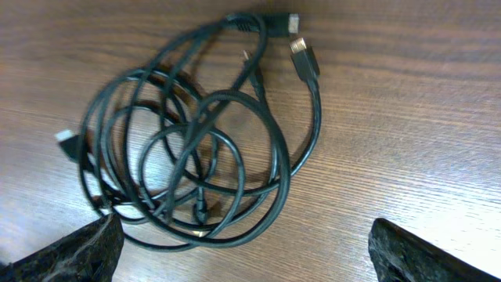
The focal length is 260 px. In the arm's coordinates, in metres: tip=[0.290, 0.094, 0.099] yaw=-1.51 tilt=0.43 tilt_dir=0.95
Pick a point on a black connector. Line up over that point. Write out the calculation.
Black connector: pixel (303, 55)
Spot straight below the gripper: (295, 165)
Error right in the image ≈ 0.004 m
Error up in the image ≈ 0.079 m
Image right, in the arm's axes = (cos(yaw), sin(yaw)) = (cos(-1.51), sin(-1.51)) = (0.061, -0.998)
Image up, in the arm's axes = (-sin(yaw), cos(yaw)) = (0.998, 0.061)
Move = error right × image right + error up × image up = 0.004 × (0.061, -0.998) + 0.079 × (0.998, 0.061) = (0.079, 0.001) m
Target = tip + move = (0.290, 0.094) + (0.079, 0.001) = (0.369, 0.095) m
Length of the move = √(0.079² + 0.001²) = 0.079 m
Lined up to begin with (within 0.02 m)? 0.079 ≥ 0.02, so no
